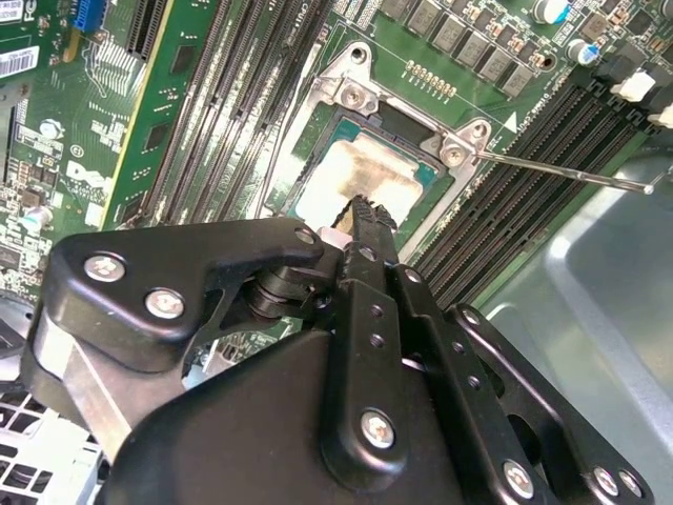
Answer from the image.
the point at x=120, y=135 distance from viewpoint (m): 0.166
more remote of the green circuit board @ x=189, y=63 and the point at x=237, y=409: green circuit board @ x=189, y=63
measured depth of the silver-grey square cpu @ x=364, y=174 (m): 0.168
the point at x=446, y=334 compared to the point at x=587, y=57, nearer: point at x=446, y=334
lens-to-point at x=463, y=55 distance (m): 0.147
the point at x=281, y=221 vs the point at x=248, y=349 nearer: point at x=281, y=221
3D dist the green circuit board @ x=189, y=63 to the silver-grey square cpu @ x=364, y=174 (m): 0.074
